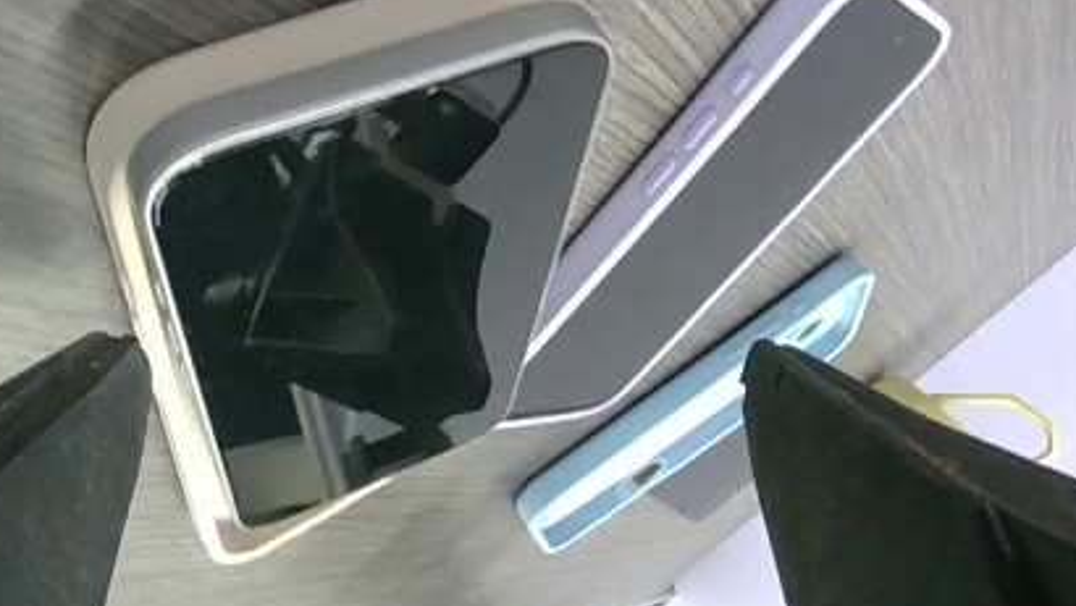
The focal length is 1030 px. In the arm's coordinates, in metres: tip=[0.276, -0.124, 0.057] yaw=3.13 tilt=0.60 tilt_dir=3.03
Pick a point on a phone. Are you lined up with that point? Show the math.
Phone: at (846, 43)
Spot straight below the gripper: (359, 248)
Offset right in the image ≈ 0.128 m
Offset up in the image ≈ -0.029 m (measured in the arm's xy plane; from this camera angle, the point appears above the landing spot)
Image right, in the arm's axes = (cos(yaw), sin(yaw)) = (cos(3.13), sin(3.13)) = (-1.000, 0.012)
Image up, in the arm's axes = (-sin(yaw), cos(yaw)) = (-0.012, -1.000)
Move = offset right × image right + offset up × image up = 0.128 × (-1.000, 0.012) + (-0.029) × (-0.012, -1.000) = (-0.128, 0.031) m
New position = tip + move = (0.276, -0.124) + (-0.128, 0.031) = (0.148, -0.093) m
Distance to move = √((-0.128)² + 0.031²) = 0.132 m
Lined up (within 0.02 m)? 0.132 ≥ 0.02, so no
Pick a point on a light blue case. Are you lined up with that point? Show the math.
Light blue case: at (589, 476)
Spot straight below the gripper: (359, 248)
Offset right in the image ≈ 0.088 m
Offset up in the image ≈ -0.228 m
Image right, in the arm's axes = (cos(yaw), sin(yaw)) = (cos(3.13), sin(3.13)) = (-1.000, 0.012)
Image up, in the arm's axes = (-sin(yaw), cos(yaw)) = (-0.012, -1.000)
Move = offset right × image right + offset up × image up = 0.088 × (-1.000, 0.012) + (-0.228) × (-0.012, -1.000) = (-0.085, 0.229) m
New position = tip + move = (0.276, -0.124) + (-0.085, 0.229) = (0.191, 0.105) m
Distance to move = √((-0.085)² + 0.229²) = 0.244 m
Lined up (within 0.02 m)? 0.244 ≥ 0.02, so no
